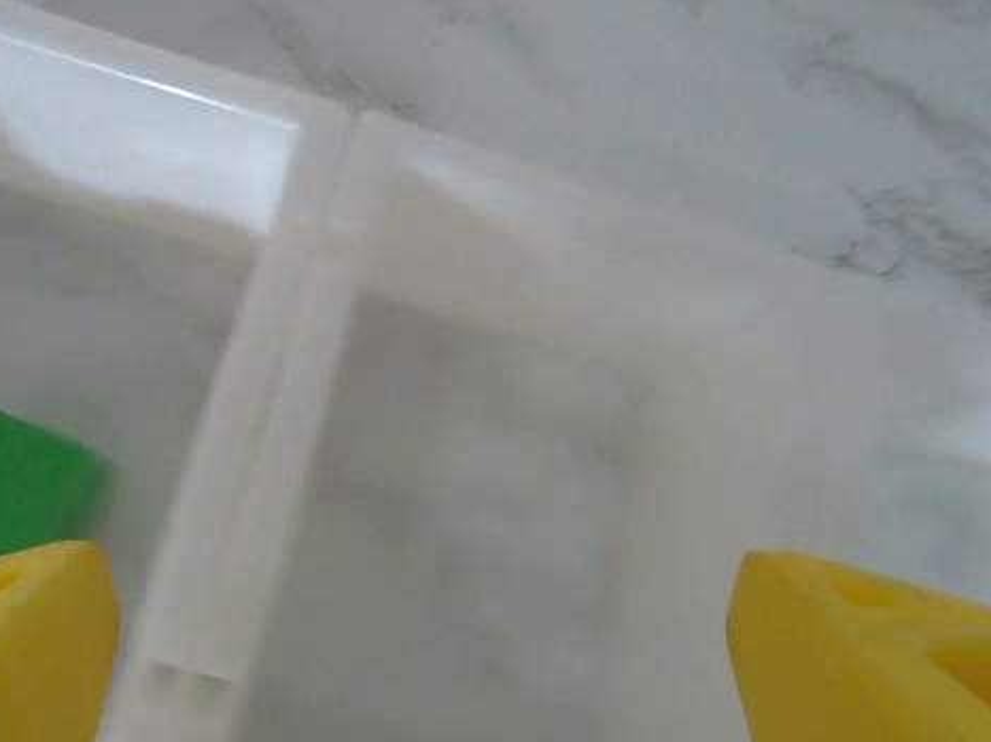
How far forward along the approach axis does the green plastic brick at pixel (5, 484) sit relative to the gripper's fingertips?
1: 16.4 centimetres
2: 8.0 centimetres
3: 33.6 centimetres

2

